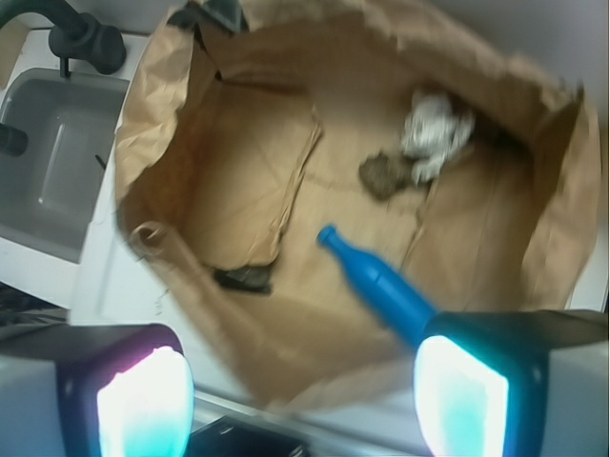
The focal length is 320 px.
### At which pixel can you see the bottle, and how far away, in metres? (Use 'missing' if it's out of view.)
(379, 283), 0.224m

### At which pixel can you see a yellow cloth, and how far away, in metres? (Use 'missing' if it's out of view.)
missing

